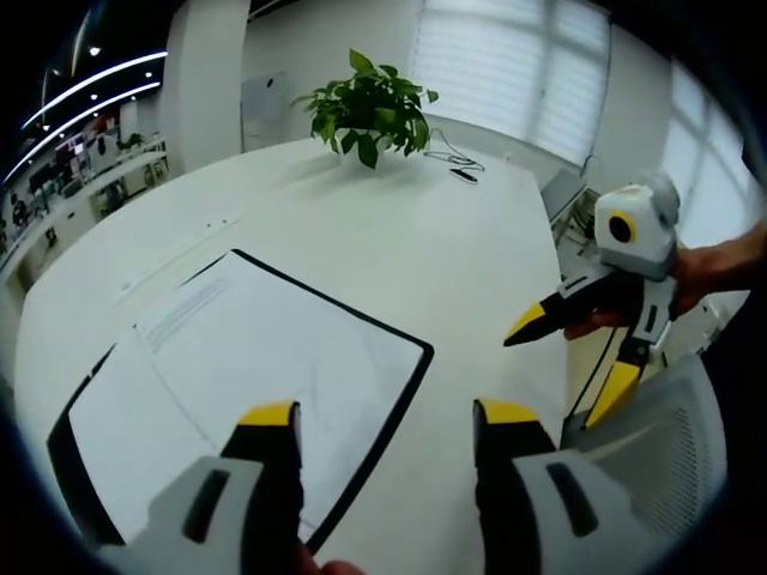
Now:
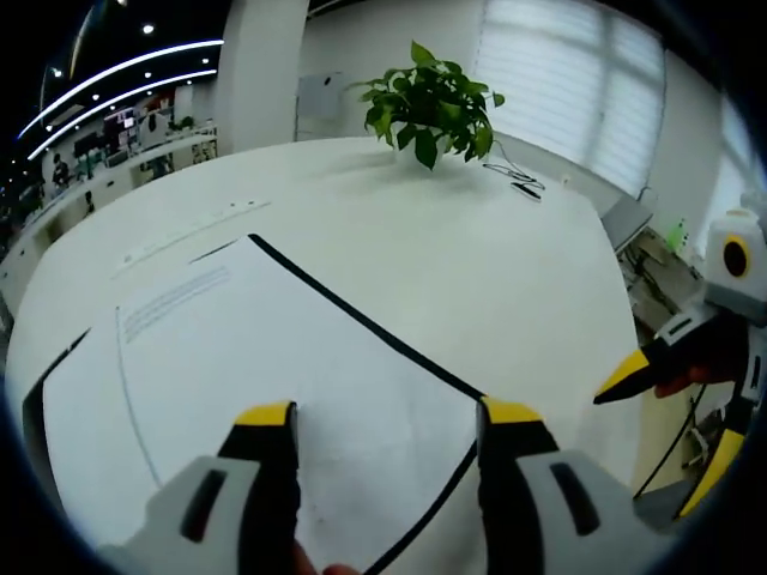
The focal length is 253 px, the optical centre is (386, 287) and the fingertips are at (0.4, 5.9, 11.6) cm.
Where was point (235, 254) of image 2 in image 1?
[226, 268]
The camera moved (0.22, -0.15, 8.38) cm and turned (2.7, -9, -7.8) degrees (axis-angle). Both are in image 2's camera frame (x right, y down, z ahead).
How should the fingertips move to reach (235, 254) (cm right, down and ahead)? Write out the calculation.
Same point in image 1: (226, 268)
Lens distortion: too large to triangulate
Estimated depth ≈ 23.4 cm
Right of the camera ≈ -16.1 cm
Down from the camera ≈ -3.5 cm
Offset = (right, down, depth) - fingertips = (-16.1, -3.5, 23.4) - (0.4, 5.9, 11.6) = (-16.5, -9.4, 11.8) cm
Between the fingers? no
